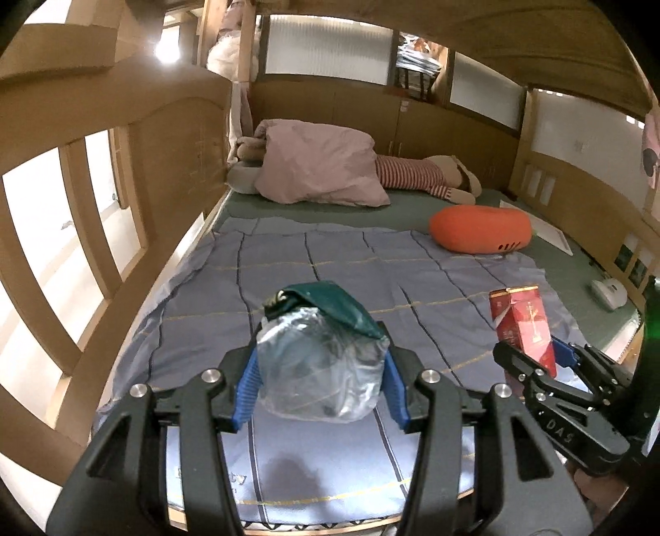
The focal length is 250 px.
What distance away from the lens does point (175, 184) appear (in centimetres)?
48.5

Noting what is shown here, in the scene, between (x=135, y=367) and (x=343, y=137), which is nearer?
(x=135, y=367)

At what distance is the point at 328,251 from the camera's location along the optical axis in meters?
0.615

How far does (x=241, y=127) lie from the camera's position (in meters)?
0.970

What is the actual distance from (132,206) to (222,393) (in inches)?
16.63

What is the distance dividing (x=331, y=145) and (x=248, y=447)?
99.2 centimetres

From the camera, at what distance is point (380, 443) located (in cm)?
25.8

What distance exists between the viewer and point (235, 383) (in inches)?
3.13

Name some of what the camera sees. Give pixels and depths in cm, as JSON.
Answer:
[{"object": "bed", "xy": [407, 217], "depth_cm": 85.3}]

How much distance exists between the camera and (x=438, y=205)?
101.3cm

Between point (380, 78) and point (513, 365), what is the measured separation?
1570 mm

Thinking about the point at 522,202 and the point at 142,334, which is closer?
the point at 142,334

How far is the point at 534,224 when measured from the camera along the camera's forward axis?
1.035 metres

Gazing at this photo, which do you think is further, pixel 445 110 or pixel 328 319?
pixel 445 110

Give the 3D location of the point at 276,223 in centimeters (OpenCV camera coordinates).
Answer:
(-12.1, -11.9, 70.1)

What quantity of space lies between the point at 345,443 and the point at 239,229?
0.568m

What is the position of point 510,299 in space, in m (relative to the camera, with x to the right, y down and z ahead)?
(0.141, 0.025, 0.148)

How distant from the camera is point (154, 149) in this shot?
1.210 feet
